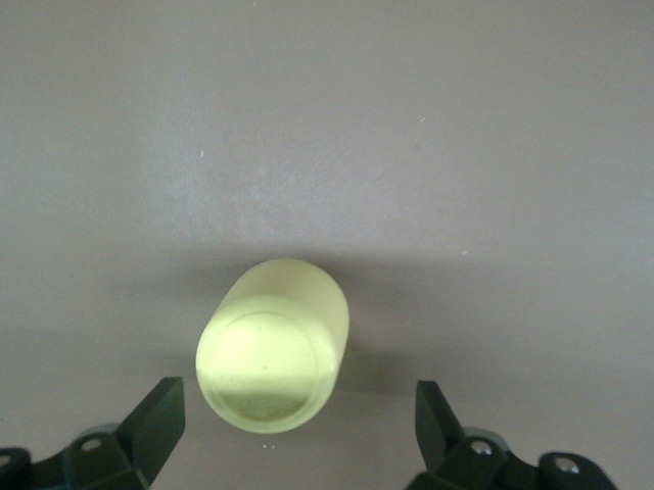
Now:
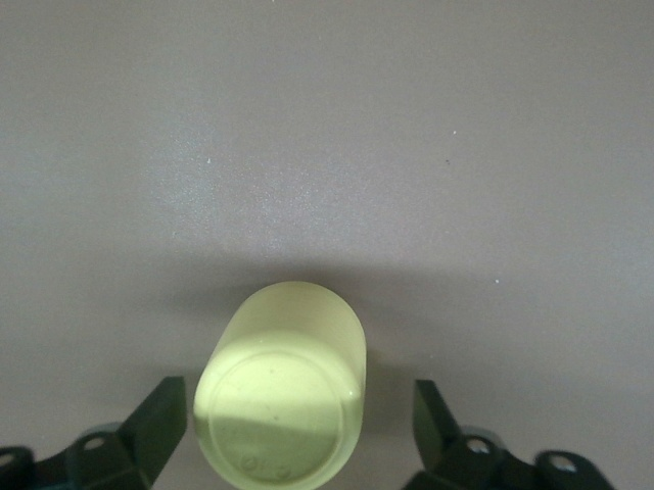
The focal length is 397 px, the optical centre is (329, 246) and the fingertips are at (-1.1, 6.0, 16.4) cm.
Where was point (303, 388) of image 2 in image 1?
[286, 341]
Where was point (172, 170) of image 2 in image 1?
[169, 163]
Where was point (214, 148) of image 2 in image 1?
[206, 142]
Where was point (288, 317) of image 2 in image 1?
[275, 286]
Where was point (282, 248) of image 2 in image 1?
[271, 229]
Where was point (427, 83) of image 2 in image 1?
[397, 75]
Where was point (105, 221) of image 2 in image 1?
[111, 210]
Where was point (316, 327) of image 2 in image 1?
[299, 293]
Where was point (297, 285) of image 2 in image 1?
[287, 261]
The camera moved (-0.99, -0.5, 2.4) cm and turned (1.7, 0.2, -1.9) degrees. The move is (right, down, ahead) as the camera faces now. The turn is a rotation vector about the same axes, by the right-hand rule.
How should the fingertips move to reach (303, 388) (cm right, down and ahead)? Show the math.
In image 1: (286, 341)
Lens distortion: small
With the camera's turn undone = (286, 341) rotated by (-1.7, -0.2, 1.9) degrees = (281, 352)
Disparity in y = 352 - 388 = -36 px
Pixels from centre = 352 - 246 = 106 px
Depth = (focal length * move down - pixels from centre * move ahead) / disparity = (397 * (-0.5) - 106 * 2.4) / (-36) = (-198.5 - 254.4) / (-36) = -452.9 / (-36) = 12.6 cm
Right of the camera = (x - centre x) * depth / focal length = (303 - 329) * 12.6 / 397 = -0.8 cm
Down from the camera = (y - centre y) * depth / focal length = (388 - 246) * 12.6 / 397 = 4.5 cm
Offset = (right, down, depth) - fingertips = (-0.8, 4.5, 12.6) - (-1.1, 6.0, 16.4) = (0.3, -1.5, -3.8) cm
Between the fingers? no
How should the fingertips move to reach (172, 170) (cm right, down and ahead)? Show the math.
In image 1: (169, 163)
Lens distortion: small
With the camera's turn undone = (169, 163) rotated by (-1.7, -0.2, 1.9) degrees = (171, 170)
Disparity in x = 171 - 172 = -1 px, too small to triangulate
Depth by eye: about 20.7 cm
Right of the camera = (x - centre x) * depth / focal length = (172 - 329) * 20.7 / 397 = -8.2 cm
Down from the camera = (y - centre y) * depth / focal length = (170 - 246) * 20.7 / 397 = -4.0 cm
Offset = (right, down, depth) - fingertips = (-8.2, -4.0, 20.7) - (-1.1, 6.0, 16.4) = (-7.1, -10.0, 4.3) cm
Between the fingers? no
